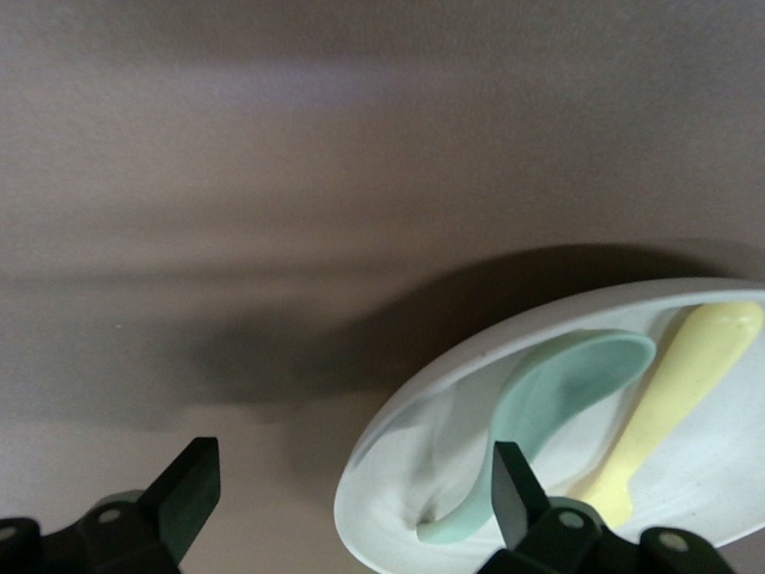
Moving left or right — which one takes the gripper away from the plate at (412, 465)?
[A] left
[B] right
A
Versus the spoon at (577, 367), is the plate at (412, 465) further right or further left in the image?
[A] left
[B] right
A
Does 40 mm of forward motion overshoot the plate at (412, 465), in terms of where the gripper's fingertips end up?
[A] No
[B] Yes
B
